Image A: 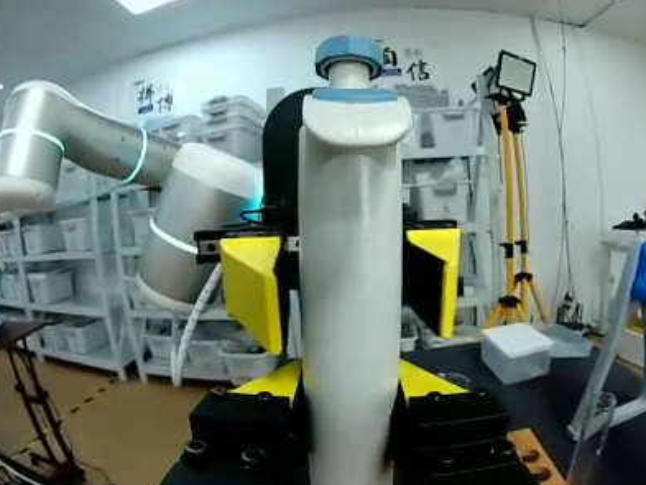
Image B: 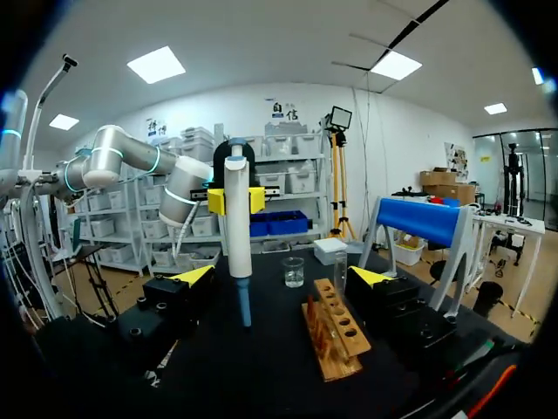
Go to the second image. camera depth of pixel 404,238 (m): 1.93
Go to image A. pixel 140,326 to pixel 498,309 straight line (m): 2.40
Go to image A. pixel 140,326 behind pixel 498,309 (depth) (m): 0.65
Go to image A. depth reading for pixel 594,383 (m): 0.32
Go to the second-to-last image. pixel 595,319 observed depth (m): 2.22
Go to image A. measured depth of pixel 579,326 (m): 2.11
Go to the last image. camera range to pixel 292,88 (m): 2.37
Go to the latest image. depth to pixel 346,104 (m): 2.47
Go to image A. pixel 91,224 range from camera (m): 2.13
